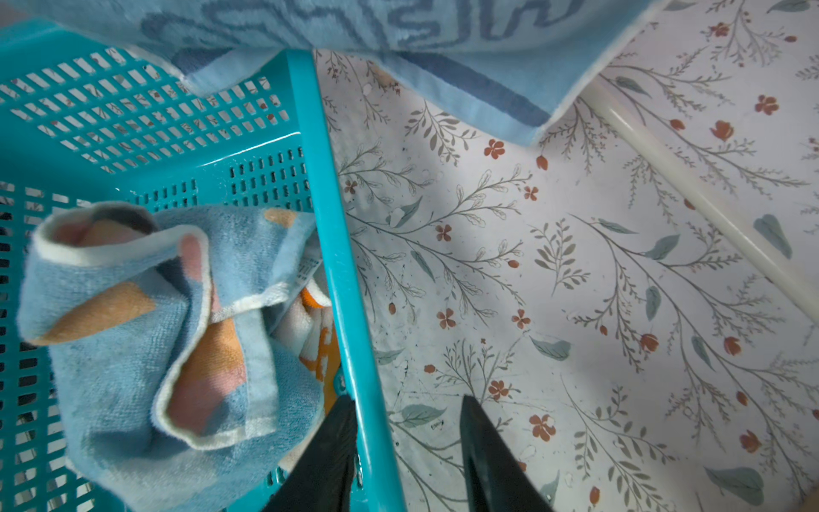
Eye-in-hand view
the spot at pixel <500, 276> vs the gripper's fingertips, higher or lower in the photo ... higher
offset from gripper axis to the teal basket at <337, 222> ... 3.1 centimetres left / 4.3 centimetres up
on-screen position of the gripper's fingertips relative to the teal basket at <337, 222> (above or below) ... below
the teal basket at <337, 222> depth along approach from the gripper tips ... 5.3 centimetres
